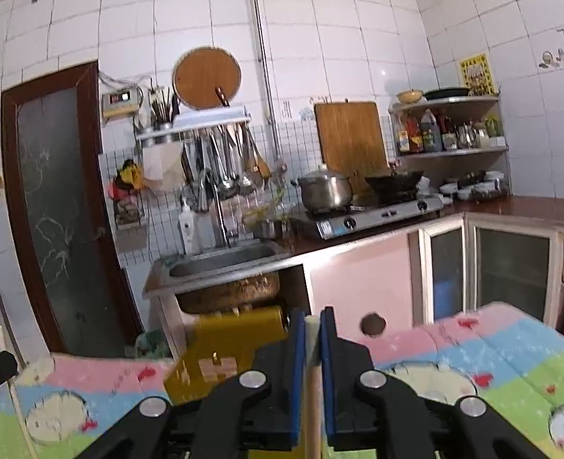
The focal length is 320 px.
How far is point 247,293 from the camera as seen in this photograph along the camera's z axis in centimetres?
124.2

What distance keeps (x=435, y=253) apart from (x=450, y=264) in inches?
5.41

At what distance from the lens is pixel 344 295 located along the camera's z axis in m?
1.361

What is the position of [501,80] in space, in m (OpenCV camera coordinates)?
(1.341, -0.939, 1.524)

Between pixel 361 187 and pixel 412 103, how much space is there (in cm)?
66.6

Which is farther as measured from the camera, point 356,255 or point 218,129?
point 218,129

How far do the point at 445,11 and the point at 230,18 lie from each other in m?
1.514

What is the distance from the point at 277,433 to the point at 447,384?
0.399 m

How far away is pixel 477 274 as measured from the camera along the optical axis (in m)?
1.452

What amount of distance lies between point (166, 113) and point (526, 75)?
6.647ft

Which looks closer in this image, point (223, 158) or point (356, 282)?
point (356, 282)

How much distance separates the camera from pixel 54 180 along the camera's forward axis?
4.594 feet

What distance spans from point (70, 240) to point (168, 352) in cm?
80.1

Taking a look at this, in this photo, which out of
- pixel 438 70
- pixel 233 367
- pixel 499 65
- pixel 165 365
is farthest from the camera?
pixel 438 70

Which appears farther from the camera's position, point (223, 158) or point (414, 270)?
point (223, 158)

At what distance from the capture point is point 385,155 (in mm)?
1927

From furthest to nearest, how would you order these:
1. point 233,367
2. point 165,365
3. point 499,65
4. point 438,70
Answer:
point 438,70, point 499,65, point 165,365, point 233,367

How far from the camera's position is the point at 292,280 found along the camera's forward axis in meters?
1.315

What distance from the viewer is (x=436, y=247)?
4.716 feet

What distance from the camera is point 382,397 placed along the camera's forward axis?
66 mm

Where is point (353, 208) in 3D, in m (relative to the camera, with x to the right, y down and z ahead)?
(0.332, -0.096, 1.480)

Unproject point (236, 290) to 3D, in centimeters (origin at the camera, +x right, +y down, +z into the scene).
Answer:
(-17.6, 23.1, 122.3)

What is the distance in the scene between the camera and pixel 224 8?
1.545 meters
